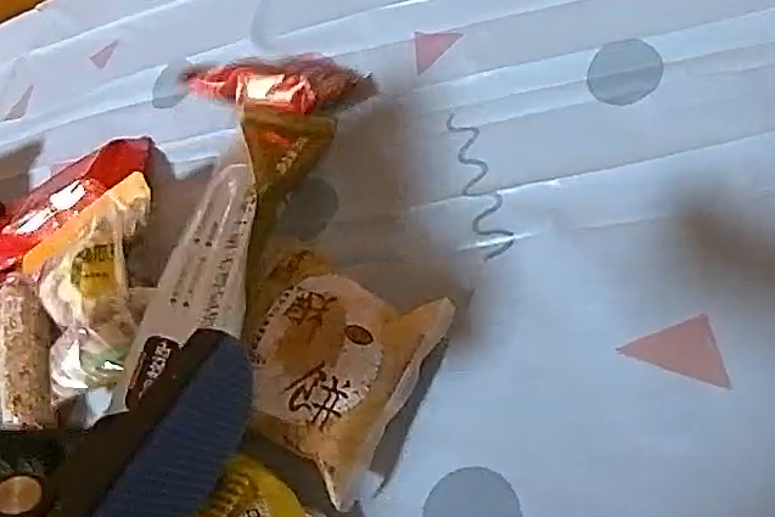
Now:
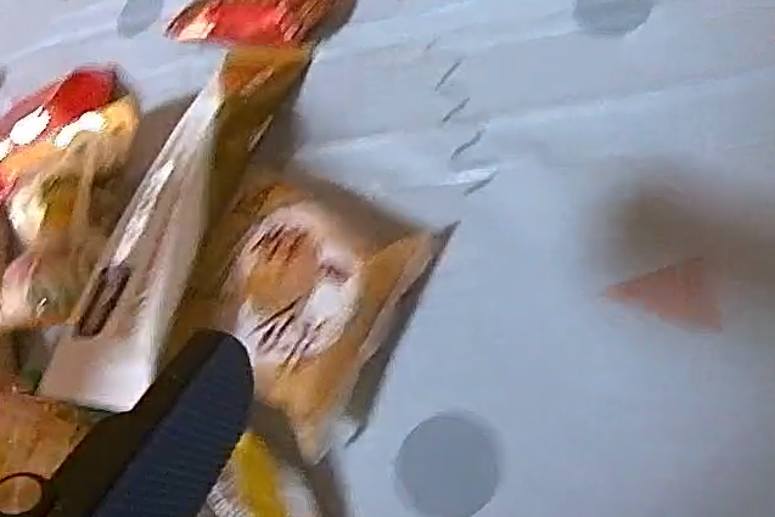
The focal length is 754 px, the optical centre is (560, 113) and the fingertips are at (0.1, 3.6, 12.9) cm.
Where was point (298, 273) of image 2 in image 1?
[326, 335]
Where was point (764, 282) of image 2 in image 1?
[771, 339]
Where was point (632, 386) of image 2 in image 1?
[644, 441]
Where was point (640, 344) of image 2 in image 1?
[652, 402]
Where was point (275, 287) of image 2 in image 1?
[305, 349]
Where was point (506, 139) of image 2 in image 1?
[524, 206]
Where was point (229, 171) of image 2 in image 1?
[260, 240]
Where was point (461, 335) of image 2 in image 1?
[482, 393]
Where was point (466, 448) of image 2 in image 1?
[487, 501]
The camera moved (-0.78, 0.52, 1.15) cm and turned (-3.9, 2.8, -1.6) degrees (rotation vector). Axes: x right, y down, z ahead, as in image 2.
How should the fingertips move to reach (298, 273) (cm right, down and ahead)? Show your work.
Same point in image 1: (326, 335)
Lens distortion: too large to triangulate
Depth by eye ≈ 21.0 cm
Right of the camera ≈ -7.8 cm
Down from the camera ≈ 4.7 cm
Offset = (right, down, depth) − fingertips = (-7.8, 4.7, 21.0) − (0.1, 3.6, 12.9) = (-7.9, 1.1, 8.1) cm
Between the fingers? no
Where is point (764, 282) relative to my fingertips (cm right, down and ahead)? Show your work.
Same point in image 1: (771, 339)
Lens distortion: too large to triangulate
Depth by eye ≈ 20.3 cm
Right of the camera ≈ 5.7 cm
Down from the camera ≈ 4.8 cm
Offset = (right, down, depth) − fingertips = (5.7, 4.8, 20.3) − (0.1, 3.6, 12.9) = (5.6, 1.2, 7.4) cm
Between the fingers? no
